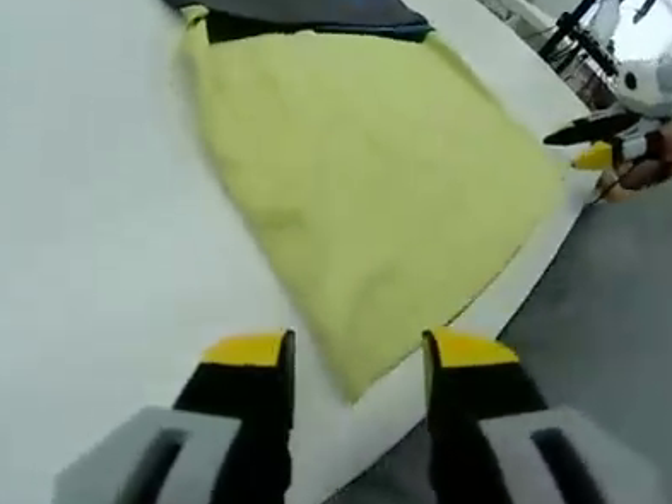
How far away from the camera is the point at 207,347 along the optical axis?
5.20 inches

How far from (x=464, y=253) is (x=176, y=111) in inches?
7.50

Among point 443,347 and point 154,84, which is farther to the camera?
point 154,84

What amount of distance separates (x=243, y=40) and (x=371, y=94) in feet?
0.348

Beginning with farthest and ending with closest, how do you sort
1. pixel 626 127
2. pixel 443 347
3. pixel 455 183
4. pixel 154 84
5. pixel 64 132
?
pixel 626 127 → pixel 455 183 → pixel 154 84 → pixel 64 132 → pixel 443 347

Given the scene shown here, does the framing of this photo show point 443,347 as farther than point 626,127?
No

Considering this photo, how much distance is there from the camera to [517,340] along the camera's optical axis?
216mm

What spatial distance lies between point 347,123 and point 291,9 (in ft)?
0.451

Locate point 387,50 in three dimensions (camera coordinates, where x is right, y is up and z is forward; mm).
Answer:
(49, 193, 307)

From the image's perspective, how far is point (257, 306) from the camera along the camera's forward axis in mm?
149

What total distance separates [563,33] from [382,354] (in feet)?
3.726

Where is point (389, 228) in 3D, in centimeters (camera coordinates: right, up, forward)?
(2.9, 1.3, 19.9)

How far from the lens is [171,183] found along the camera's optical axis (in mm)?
156

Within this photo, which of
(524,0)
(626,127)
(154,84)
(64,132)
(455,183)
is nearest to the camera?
(64,132)

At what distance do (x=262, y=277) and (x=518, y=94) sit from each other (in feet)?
1.533

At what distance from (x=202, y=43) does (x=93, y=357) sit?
18.9cm

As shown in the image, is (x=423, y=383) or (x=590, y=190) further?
(x=590, y=190)

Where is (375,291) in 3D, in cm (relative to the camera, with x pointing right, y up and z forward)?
(1.9, -1.9, 17.6)

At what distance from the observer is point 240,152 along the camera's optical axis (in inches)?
6.97

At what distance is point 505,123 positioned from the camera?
0.343 meters

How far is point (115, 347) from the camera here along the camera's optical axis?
11.5 centimetres

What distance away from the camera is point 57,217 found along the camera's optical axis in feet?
0.399

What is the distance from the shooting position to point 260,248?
16.2 centimetres
